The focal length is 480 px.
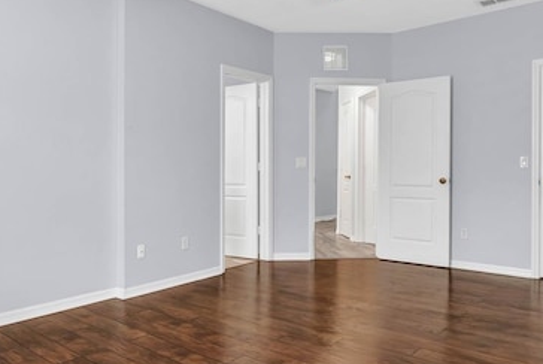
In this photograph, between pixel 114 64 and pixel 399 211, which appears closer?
pixel 114 64

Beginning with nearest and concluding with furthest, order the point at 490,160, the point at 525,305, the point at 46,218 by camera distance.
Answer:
1. the point at 46,218
2. the point at 525,305
3. the point at 490,160

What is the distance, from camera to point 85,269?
3.75 m

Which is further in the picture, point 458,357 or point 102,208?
point 102,208

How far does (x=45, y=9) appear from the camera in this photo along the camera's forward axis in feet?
11.4

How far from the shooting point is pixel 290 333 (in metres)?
3.21

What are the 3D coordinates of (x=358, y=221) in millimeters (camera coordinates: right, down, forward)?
(1317, 618, 7559)

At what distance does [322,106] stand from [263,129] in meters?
4.34

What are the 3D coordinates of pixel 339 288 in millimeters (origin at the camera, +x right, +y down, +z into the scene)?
(612, 994, 4506)

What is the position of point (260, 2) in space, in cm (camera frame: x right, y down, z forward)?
(-13, -175, 471)

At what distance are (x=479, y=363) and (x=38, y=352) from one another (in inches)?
102

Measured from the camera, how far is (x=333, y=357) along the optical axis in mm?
2817

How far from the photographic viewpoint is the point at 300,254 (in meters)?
5.81

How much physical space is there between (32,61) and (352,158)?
5.45 m

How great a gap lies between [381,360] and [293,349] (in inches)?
20.0

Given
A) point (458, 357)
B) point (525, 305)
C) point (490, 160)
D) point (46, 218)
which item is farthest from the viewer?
point (490, 160)

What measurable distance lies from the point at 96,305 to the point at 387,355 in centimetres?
228

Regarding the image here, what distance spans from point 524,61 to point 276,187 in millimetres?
2864

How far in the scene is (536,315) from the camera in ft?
12.5

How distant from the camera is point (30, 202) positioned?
11.0 feet

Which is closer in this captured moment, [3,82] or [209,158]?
[3,82]

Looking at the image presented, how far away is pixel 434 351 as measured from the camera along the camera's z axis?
2.99m

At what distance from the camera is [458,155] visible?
5.62 m
